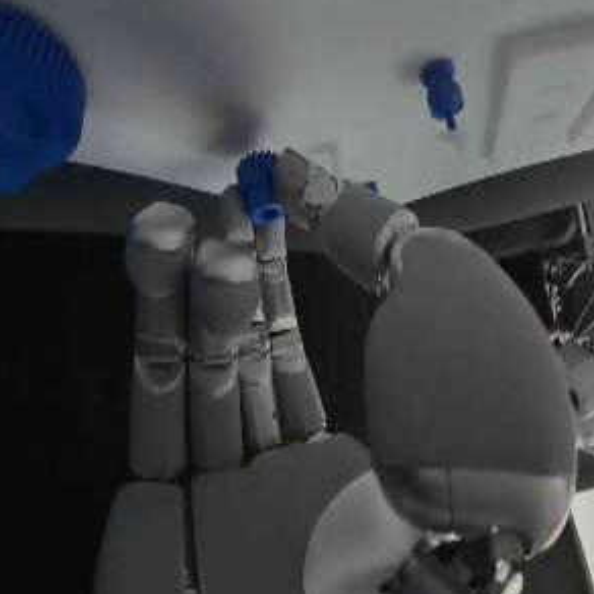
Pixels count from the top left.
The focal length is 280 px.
Distance (the surface at (377,37), the surface at (401,167)) ... 112 millimeters.
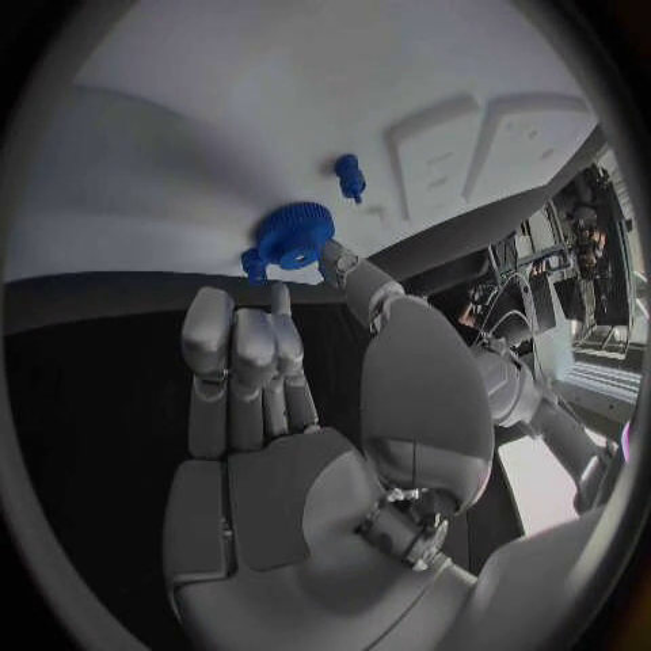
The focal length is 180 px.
Distance (the surface at (412,219), the surface at (172,297)) ... 281 millimeters.
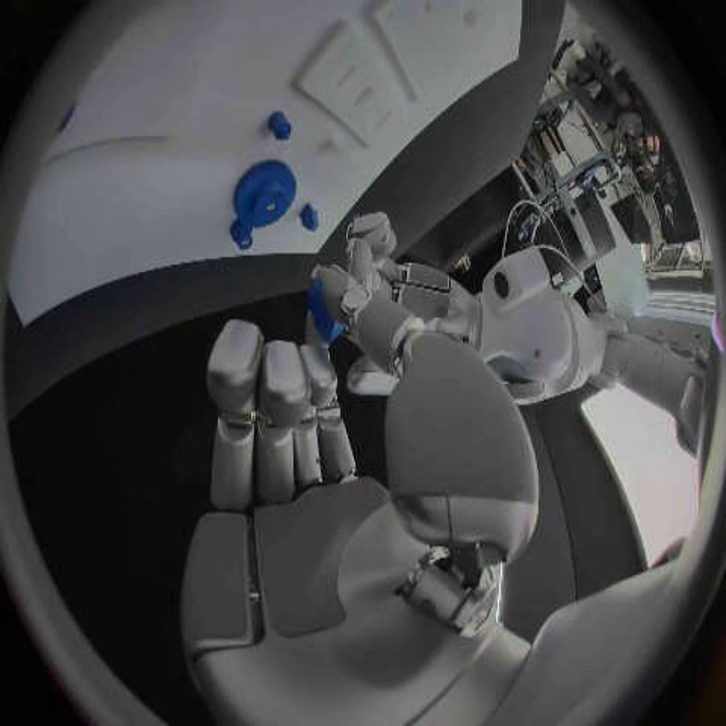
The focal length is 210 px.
Distance (the surface at (212,289), the surface at (188,215)) ... 133 millimeters.
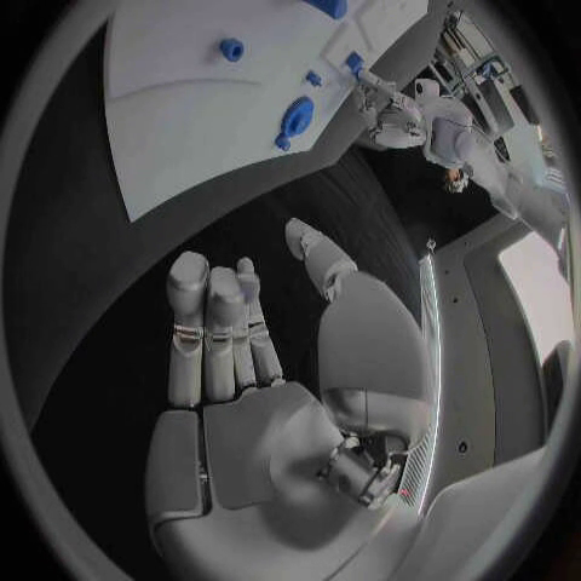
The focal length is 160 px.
Distance (the surface at (217,195), the surface at (240,130)) ... 114 millimeters.
